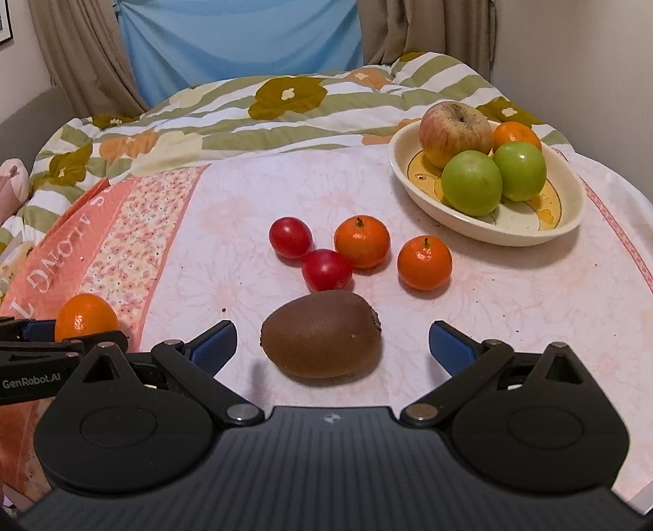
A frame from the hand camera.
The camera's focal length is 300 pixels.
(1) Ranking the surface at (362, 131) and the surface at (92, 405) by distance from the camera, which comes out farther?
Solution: My answer is the surface at (362, 131).
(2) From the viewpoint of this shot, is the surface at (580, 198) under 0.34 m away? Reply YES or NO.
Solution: YES
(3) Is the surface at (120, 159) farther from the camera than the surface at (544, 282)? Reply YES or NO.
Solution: YES
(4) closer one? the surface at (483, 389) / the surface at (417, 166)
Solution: The surface at (483, 389) is closer.
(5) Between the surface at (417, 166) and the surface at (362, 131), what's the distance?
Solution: 0.493 m
